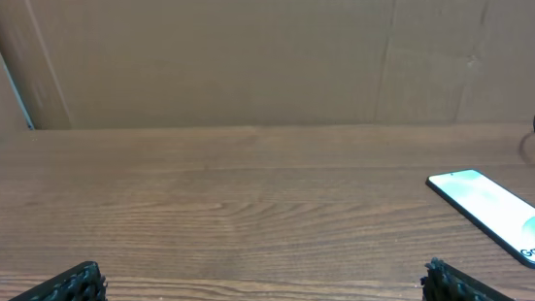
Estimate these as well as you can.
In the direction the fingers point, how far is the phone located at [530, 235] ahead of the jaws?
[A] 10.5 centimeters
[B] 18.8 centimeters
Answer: B
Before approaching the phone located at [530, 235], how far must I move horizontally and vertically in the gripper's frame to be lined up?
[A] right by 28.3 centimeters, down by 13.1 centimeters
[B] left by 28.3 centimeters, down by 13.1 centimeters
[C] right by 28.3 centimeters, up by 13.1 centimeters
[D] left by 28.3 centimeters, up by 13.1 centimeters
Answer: A
